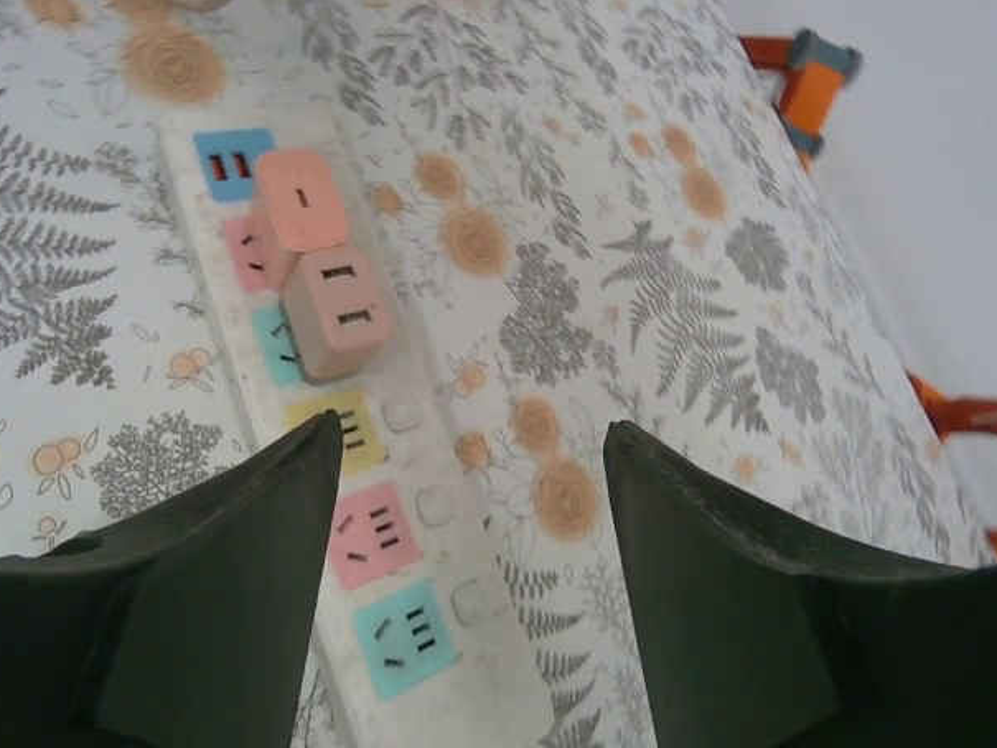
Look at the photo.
Suppose a light puff of air blows the salmon plug located at (299, 196) slightly toward the camera's left. Do the salmon plug located at (299, 196) and the white socket strip located at (458, 666) end up closer together or further apart?
Answer: further apart
If the image gets a direction arrow showing which way the gripper must move to reach the salmon plug located at (299, 196), does it point right or left?
Answer: left
